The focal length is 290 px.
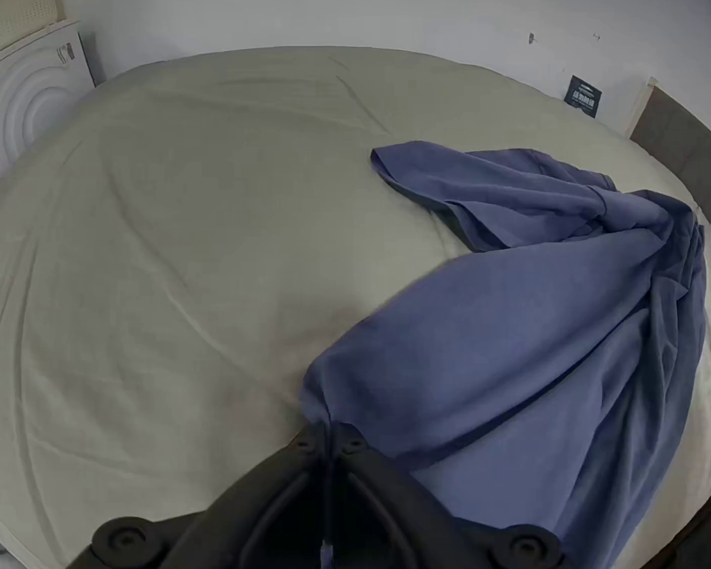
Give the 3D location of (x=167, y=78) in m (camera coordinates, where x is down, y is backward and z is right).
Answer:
(-0.475, -0.439, -0.403)

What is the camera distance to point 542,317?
152 mm

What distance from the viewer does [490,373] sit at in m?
0.14

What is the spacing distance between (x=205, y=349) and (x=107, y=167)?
0.28m

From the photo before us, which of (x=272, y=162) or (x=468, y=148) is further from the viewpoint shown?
(x=468, y=148)

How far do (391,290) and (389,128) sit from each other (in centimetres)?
20.3

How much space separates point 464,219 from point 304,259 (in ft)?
0.38

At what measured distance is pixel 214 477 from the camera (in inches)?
3.84

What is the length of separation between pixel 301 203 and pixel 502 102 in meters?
0.50

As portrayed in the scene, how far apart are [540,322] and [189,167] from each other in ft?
0.97

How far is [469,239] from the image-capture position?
18.8cm

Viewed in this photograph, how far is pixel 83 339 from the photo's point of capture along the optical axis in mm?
121

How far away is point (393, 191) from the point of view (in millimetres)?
210

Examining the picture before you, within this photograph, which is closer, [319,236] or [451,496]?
[451,496]

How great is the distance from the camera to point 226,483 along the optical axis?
0.10 metres

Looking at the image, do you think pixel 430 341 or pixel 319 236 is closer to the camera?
pixel 430 341

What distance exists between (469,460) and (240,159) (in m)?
0.27

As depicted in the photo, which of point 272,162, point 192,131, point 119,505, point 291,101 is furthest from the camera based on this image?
point 291,101

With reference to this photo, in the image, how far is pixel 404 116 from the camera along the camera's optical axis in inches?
11.74

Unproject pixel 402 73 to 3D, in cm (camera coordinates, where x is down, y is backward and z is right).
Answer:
(-40.7, -45.4, 9.7)

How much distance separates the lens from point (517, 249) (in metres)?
0.17

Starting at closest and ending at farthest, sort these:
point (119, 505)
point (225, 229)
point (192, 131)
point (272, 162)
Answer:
point (119, 505), point (225, 229), point (272, 162), point (192, 131)

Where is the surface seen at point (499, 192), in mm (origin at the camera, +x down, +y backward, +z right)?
(-75, -207, 116)
